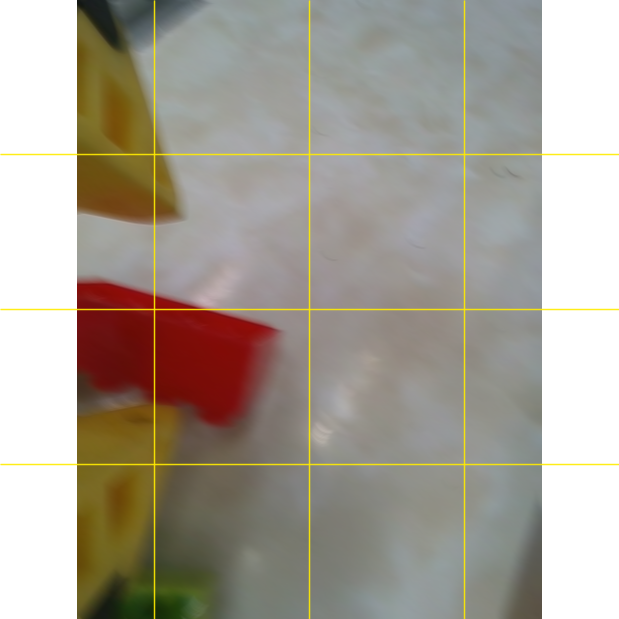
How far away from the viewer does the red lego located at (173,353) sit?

around 96 millimeters

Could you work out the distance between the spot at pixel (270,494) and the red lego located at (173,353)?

around 51 millimeters

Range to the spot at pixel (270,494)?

around 111 millimeters

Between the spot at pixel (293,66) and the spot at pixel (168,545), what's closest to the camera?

the spot at pixel (168,545)

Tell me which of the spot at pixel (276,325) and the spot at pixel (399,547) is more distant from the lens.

the spot at pixel (276,325)

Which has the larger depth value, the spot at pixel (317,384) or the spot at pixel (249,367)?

the spot at pixel (317,384)

